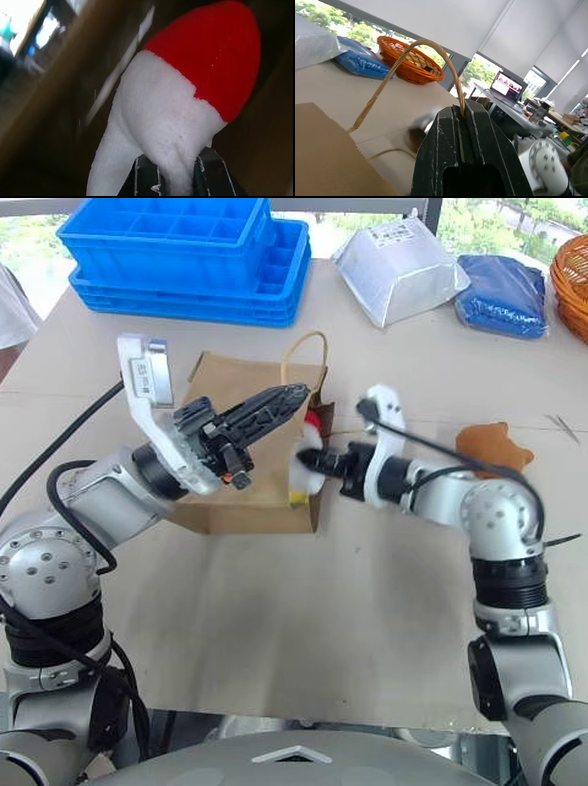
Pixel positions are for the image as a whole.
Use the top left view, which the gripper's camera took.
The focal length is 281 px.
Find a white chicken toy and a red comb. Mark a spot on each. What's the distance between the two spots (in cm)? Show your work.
White chicken toy: pixel (155, 132), depth: about 7.7 cm
Red comb: pixel (215, 57), depth: about 7.9 cm
Gap in the image plane: about 2.7 cm
Depth gap = 7.9 - 7.7 = 0.2 cm
Total distance = sqrt(gap in the image plane^2 + depth gap^2) = sqrt(2.7^2 + 0.2^2) = 2.7 cm
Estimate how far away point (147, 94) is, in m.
0.080
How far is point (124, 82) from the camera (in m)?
0.094
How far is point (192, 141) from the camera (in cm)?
7.6
